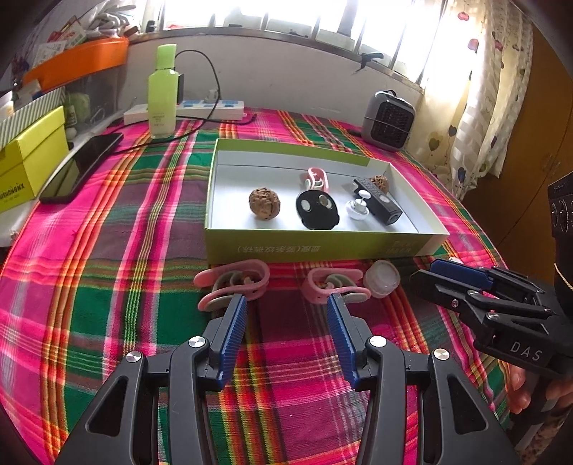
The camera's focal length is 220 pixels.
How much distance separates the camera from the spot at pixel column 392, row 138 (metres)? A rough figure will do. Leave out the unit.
0.42
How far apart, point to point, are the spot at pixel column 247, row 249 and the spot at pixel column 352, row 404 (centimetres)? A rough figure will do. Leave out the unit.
12
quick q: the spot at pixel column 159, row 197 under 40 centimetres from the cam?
yep
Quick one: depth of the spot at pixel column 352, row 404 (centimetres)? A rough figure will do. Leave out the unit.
11
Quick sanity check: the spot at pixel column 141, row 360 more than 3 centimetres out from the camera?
yep
